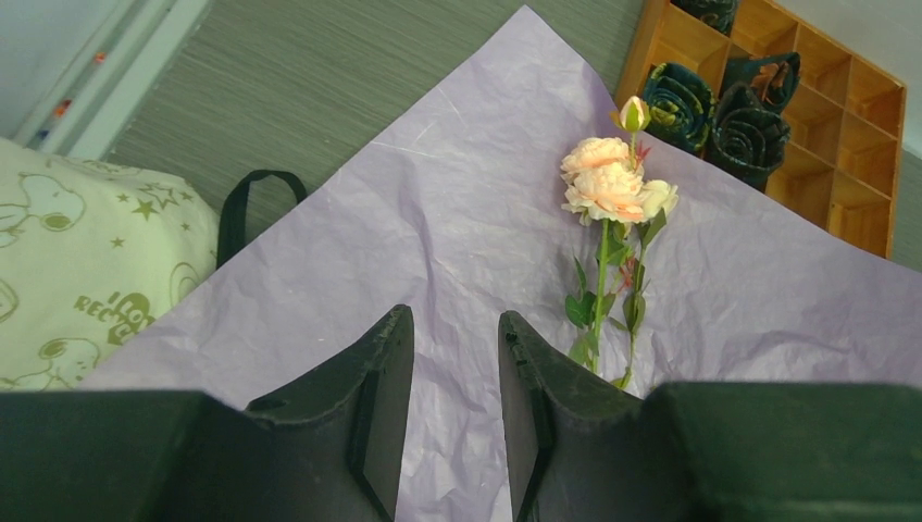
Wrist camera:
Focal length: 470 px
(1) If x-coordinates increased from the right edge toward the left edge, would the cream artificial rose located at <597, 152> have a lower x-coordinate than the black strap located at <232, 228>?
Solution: Yes.
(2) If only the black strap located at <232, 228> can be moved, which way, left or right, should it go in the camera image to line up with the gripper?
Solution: Right.
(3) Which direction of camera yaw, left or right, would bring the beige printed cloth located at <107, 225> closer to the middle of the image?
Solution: Left.
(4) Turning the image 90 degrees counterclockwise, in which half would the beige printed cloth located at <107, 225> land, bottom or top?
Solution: Bottom.
